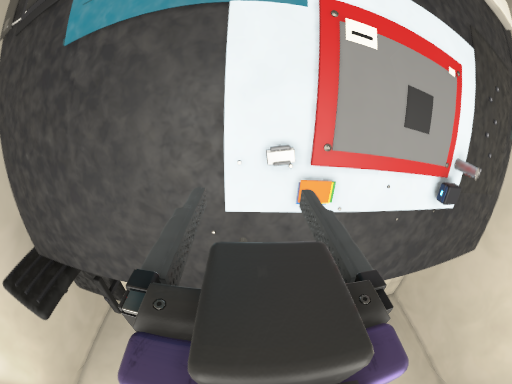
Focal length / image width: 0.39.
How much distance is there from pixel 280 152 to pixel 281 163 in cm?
2.1

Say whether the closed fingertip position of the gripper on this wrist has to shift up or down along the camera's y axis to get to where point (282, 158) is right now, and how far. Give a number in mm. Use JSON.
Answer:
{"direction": "up", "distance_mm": 68}

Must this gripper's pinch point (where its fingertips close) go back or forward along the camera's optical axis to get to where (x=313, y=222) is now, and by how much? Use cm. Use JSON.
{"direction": "back", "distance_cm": 3.7}

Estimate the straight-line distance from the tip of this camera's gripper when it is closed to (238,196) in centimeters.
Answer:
24.3

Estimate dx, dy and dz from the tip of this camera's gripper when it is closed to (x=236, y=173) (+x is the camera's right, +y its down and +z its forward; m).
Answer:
(-0.037, -0.041, 0.220)

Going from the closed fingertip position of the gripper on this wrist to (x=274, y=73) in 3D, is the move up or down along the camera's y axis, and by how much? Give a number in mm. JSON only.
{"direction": "up", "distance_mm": 218}

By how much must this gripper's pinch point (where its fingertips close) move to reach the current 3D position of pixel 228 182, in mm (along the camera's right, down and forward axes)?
(-53, -24, 227)

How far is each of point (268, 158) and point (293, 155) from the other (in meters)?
0.048

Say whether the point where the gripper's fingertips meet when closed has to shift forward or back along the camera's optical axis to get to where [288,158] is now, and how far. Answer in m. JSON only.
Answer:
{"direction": "forward", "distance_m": 0.200}

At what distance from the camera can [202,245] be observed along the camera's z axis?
0.468 m

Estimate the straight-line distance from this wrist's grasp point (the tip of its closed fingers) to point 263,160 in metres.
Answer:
0.222

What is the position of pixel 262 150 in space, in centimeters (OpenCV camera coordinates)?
(1.2, -7.9, 37.2)

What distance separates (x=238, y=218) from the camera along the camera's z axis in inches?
17.28

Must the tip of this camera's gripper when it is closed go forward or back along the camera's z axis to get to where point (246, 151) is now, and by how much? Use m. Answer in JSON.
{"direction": "forward", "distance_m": 0.203}

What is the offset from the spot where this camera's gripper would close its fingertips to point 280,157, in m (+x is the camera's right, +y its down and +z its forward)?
(0.048, -0.069, 0.199)

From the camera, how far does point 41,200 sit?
39.6cm

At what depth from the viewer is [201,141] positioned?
0.366 metres

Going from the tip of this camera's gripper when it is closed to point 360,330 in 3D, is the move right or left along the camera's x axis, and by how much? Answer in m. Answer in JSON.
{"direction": "right", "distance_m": 0.020}

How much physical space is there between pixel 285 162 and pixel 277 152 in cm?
2.4

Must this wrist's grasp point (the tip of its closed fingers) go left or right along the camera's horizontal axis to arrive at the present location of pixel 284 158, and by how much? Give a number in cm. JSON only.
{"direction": "right", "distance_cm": 5.6}
